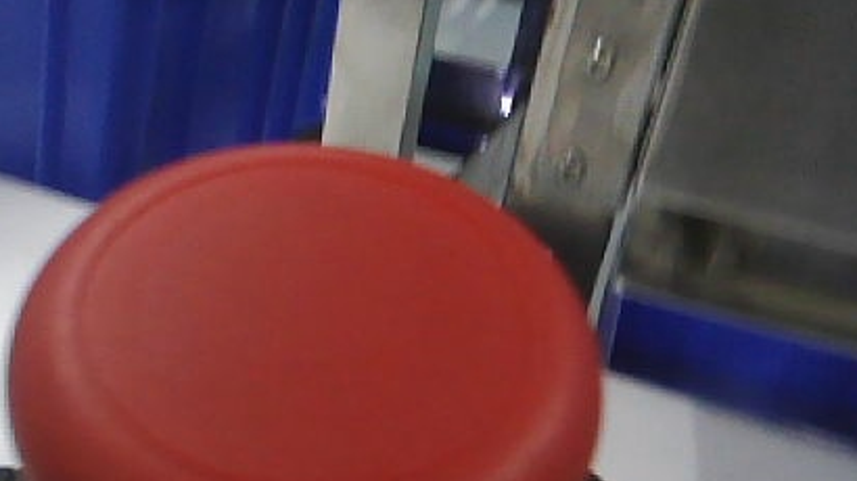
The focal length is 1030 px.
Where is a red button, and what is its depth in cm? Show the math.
Location: (304, 375)
Edges: (11, 387), (598, 387)
Apparent size = 598 − 11 = 587 px
True size ≈ 4.2 cm
Distance = focal length × true size / apparent size = 1030 × 4.2 / 587 = 7.4 cm
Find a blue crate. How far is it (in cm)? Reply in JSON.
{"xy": [42, 36], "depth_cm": 53.2}
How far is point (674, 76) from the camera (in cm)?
31.6
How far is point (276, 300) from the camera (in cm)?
7.7
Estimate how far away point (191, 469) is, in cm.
6.8
